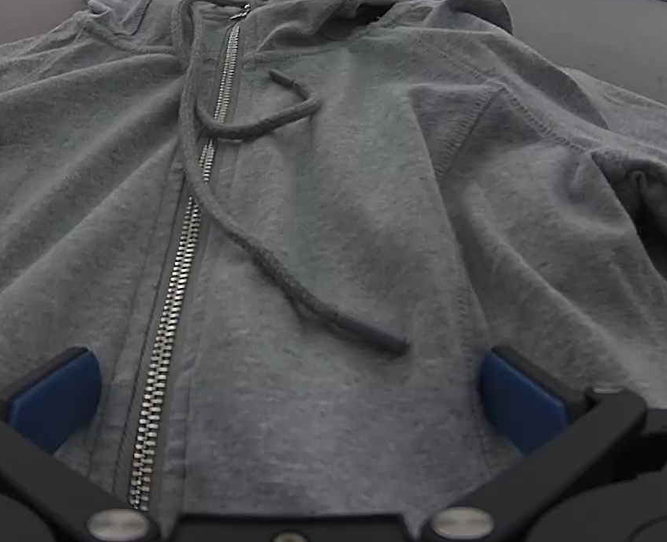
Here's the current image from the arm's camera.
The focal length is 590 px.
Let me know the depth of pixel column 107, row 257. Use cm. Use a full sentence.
In camera coordinates, pixel column 107, row 257 has a depth of 17.4 centimeters.

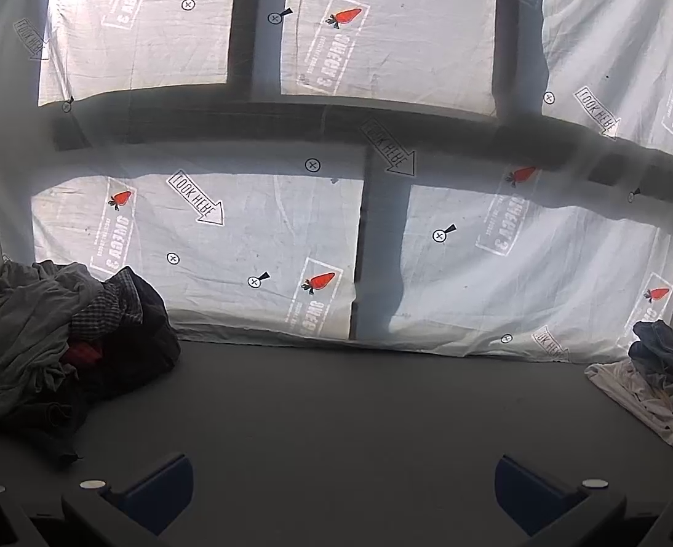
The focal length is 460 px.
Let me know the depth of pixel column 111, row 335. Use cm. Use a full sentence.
In camera coordinates, pixel column 111, row 335 has a depth of 76.7 centimeters.

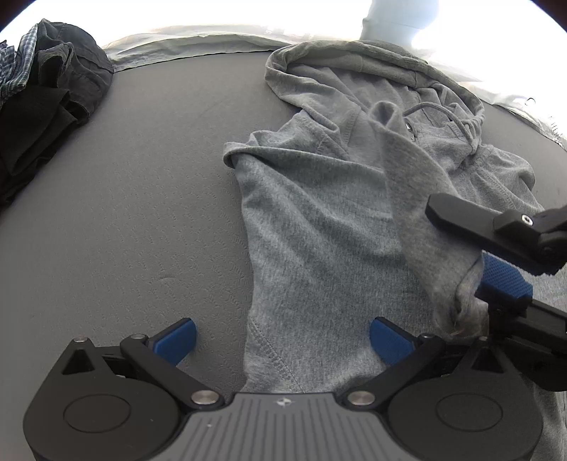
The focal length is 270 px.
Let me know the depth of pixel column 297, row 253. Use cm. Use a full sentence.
In camera coordinates, pixel column 297, row 253 has a depth of 14.3 centimeters.

